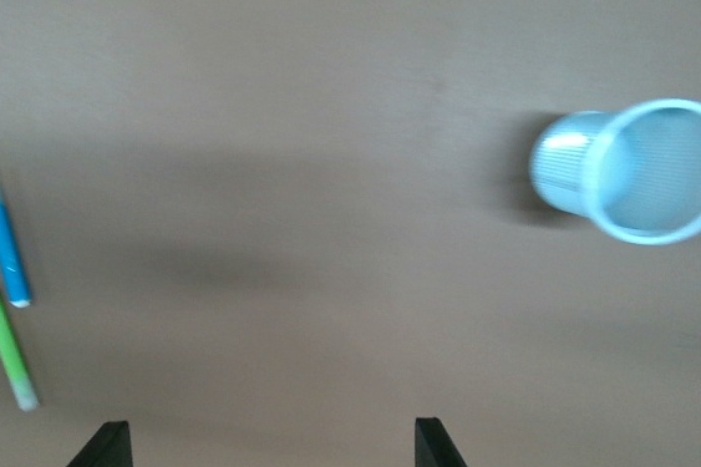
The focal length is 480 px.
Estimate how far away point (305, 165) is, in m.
0.41
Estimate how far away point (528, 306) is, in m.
0.42
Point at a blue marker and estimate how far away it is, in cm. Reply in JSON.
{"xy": [4, 235], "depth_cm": 44.2}
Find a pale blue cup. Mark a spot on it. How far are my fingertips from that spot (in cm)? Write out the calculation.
Where the fingertips would meet: at (273, 429), depth ≈ 16.4 cm
Pale blue cup: at (563, 165), depth ≈ 33.4 cm
Forward = object depth - fingertip depth = 33.4 - 16.4 = 17.0 cm
Right of the fingertips ≈ 19.1 cm
Down from the fingertips ≈ -12.2 cm
Straight-line distance = √(forward² + right² + down²) = √(17.0² + 19.1² + (-12.2)²) = 28.3 cm
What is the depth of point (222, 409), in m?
0.47
